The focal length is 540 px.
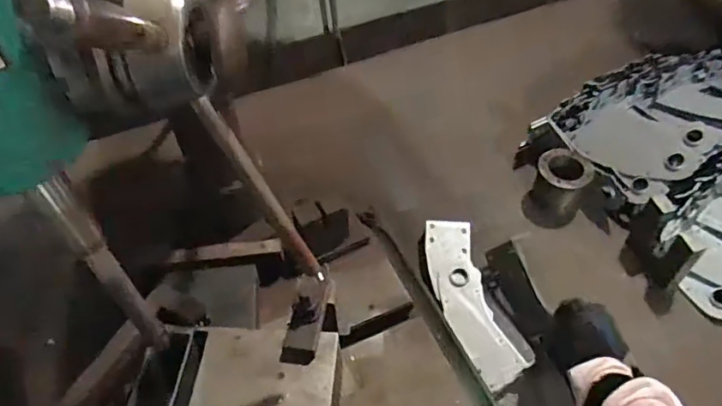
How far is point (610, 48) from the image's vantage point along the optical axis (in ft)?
3.390

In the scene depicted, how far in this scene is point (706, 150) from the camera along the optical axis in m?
0.731

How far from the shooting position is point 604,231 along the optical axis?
0.769 m

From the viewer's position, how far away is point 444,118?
2.843 ft

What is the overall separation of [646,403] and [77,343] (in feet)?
2.107

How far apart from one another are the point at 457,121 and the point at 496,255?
261 mm

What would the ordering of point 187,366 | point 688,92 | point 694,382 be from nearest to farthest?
point 187,366
point 694,382
point 688,92

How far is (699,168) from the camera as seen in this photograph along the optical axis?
72.3cm

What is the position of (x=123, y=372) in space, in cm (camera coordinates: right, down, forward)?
(-21.8, 15.6, 50.1)

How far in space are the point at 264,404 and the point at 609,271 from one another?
19.74 inches

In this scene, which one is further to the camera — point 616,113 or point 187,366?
point 616,113

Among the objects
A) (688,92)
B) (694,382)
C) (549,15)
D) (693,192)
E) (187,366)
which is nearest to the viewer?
(187,366)

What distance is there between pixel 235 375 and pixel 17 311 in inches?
15.01

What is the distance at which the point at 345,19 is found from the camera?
1444 millimetres

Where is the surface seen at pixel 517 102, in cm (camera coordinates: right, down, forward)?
(29.0, -18.5, 98.8)

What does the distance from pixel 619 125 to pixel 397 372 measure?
1.695ft

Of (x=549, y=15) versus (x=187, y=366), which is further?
(x=549, y=15)

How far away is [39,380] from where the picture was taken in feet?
2.159

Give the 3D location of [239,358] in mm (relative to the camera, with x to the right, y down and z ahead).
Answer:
(-115, 148, 514)

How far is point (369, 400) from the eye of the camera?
0.563 metres

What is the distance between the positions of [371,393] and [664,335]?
38.4cm

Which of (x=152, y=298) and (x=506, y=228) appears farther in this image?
(x=506, y=228)

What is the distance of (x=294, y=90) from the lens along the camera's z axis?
0.981 meters
